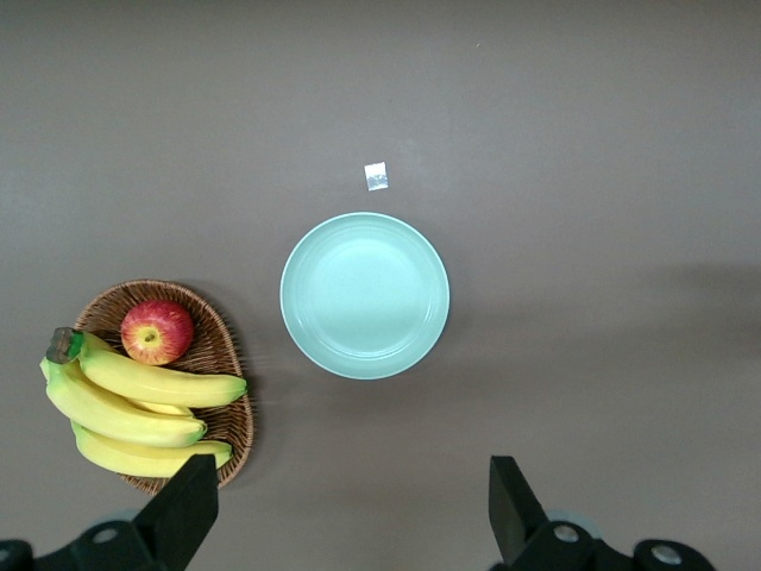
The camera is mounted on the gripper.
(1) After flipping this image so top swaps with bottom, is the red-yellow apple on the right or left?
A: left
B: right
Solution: A
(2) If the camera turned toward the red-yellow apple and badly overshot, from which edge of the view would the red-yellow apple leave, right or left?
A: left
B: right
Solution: B
